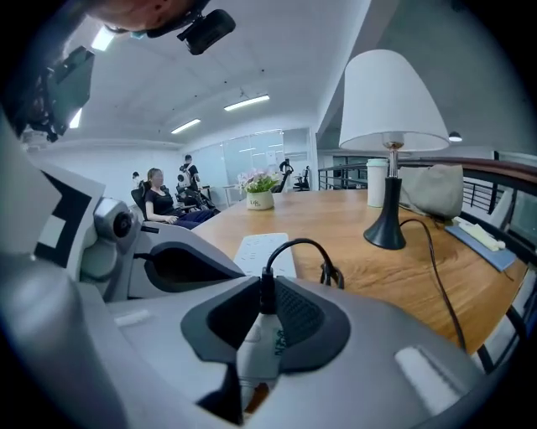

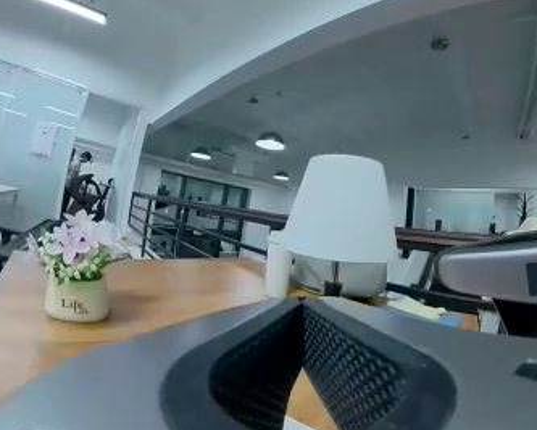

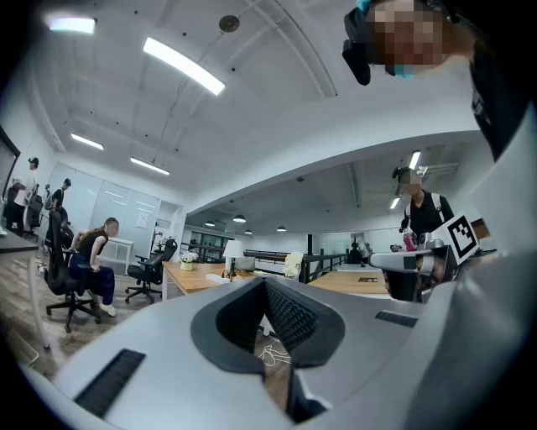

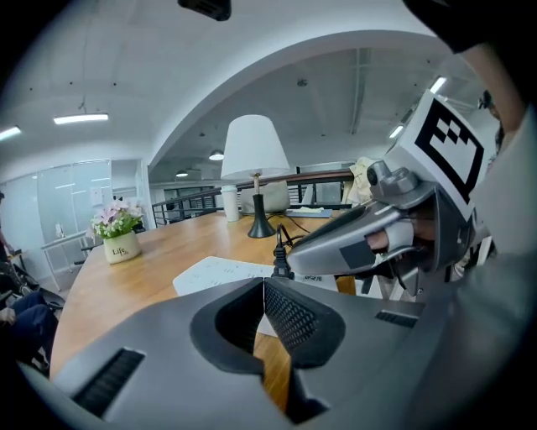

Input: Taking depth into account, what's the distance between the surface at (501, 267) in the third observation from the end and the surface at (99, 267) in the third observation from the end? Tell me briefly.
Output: It's about 1.7 feet.
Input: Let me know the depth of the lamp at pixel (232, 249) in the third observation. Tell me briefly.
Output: Looks like 3.9 feet.
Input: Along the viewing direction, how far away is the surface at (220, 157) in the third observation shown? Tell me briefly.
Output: Its depth is about 11.4 feet.
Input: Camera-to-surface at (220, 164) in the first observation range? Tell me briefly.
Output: Looks like 13.6 feet.
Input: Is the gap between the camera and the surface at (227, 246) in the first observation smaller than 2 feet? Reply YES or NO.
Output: YES
